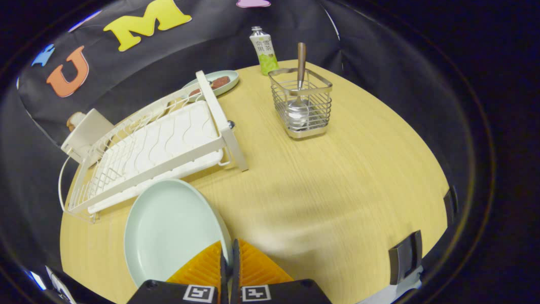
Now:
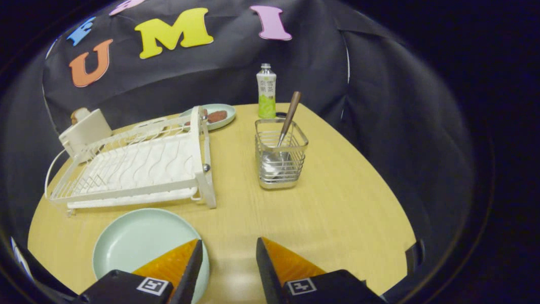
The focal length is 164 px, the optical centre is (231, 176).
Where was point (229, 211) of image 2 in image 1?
[265, 169]
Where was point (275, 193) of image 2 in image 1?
[307, 142]
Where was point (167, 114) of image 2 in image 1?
[166, 94]
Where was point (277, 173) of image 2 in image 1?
[305, 120]
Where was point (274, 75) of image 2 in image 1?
[267, 35]
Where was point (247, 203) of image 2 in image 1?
[281, 157]
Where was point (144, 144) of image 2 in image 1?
[151, 125]
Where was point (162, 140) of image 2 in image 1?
[169, 116]
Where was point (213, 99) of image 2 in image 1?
[210, 69]
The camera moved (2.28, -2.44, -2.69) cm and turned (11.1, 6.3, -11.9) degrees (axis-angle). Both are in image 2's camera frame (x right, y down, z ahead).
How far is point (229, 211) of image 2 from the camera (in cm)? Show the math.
Match in image 1: (265, 169)
Lens distortion: too large to triangulate
Depth by eye ≈ 25.5 cm
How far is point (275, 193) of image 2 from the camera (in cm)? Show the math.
Match in image 1: (307, 142)
Lens distortion: too large to triangulate
Depth by eye ≈ 27.6 cm
